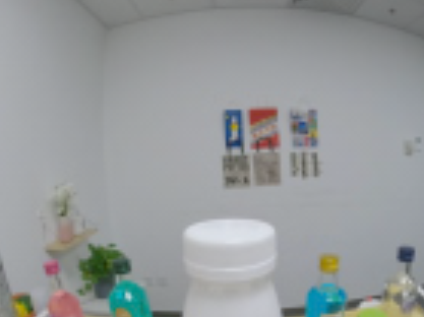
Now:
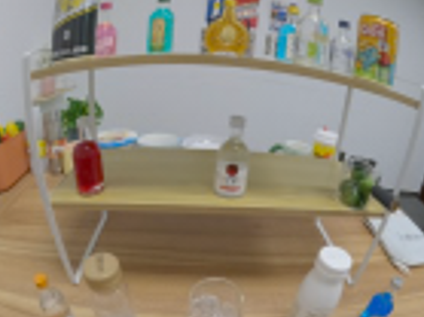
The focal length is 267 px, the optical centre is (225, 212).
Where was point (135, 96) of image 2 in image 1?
[163, 233]
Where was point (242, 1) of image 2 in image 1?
[259, 117]
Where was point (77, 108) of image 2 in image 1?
[100, 258]
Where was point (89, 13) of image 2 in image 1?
out of view
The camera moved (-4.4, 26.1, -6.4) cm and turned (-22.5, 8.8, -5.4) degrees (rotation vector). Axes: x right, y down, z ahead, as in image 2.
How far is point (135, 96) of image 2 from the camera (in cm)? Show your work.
Match in image 1: (163, 233)
Lens distortion: too large to triangulate
Depth by eye ≈ 186.8 cm
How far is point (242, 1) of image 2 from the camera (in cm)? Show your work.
Match in image 1: (259, 117)
Lens distortion: too large to triangulate
Depth by eye ≈ 151.9 cm
